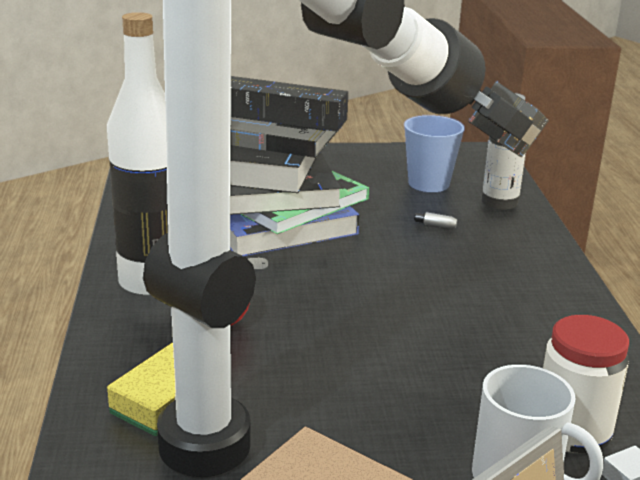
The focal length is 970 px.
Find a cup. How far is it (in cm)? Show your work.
Pixel: (431, 151)
Opposite edges: (406, 153), (457, 153)
Apparent size = 457 - 406 = 51 px
Actual size ~ 6.9 cm
Distance = focal length * actual size / apparent size = 970 * 6.9 / 51 = 131.2 cm
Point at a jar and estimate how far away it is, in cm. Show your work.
Pixel: (590, 372)
Opposite edges: (555, 373), (622, 388)
Apparent size = sqrt((622 - 555)**2 + (388 - 373)**2) = 69 px
Actual size ~ 5.9 cm
Distance = focal length * actual size / apparent size = 970 * 5.9 / 69 = 82.9 cm
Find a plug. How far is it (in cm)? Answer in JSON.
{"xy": [436, 220], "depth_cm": 123.2}
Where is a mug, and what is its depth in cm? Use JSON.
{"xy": [527, 400], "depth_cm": 83.2}
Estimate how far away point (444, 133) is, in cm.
135.7
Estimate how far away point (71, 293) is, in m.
2.539
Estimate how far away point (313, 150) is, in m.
1.157
